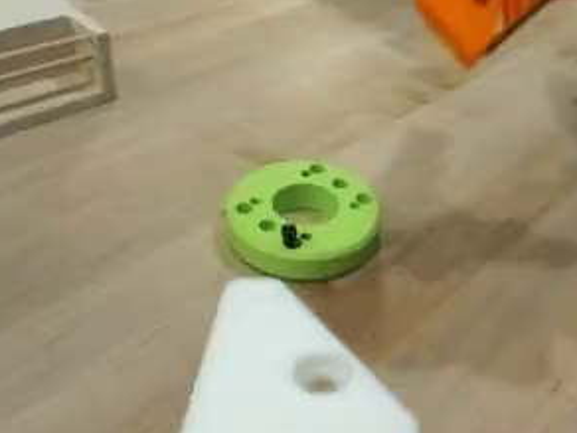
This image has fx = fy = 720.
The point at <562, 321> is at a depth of 37.9 centimeters.
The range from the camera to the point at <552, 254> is 42.0 centimeters.
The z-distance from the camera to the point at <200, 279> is 39.6 centimeters.
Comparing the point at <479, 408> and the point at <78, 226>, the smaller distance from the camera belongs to the point at <479, 408>.
